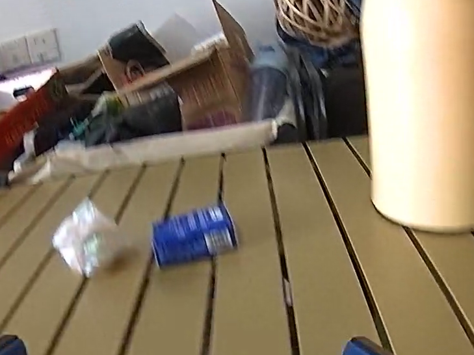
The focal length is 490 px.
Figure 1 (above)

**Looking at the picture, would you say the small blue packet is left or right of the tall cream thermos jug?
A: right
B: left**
B

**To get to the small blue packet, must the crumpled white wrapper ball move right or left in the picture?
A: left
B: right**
B

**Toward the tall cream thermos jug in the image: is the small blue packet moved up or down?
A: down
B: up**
B

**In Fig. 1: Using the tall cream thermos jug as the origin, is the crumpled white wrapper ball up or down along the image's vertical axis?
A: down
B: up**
A

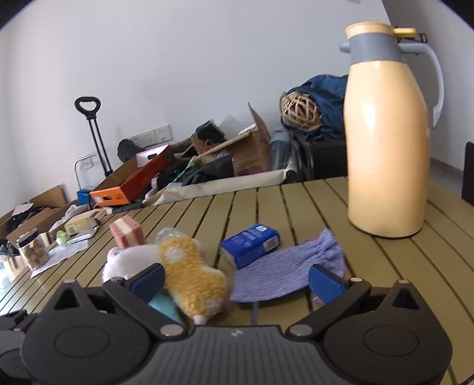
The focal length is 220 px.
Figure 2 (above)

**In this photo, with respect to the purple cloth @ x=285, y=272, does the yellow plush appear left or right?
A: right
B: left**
B

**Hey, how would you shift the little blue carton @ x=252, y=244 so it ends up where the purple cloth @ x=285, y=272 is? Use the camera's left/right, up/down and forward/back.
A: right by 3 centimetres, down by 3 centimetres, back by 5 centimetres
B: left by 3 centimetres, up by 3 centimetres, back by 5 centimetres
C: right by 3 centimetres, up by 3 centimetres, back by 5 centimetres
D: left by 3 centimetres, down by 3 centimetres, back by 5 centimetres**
A

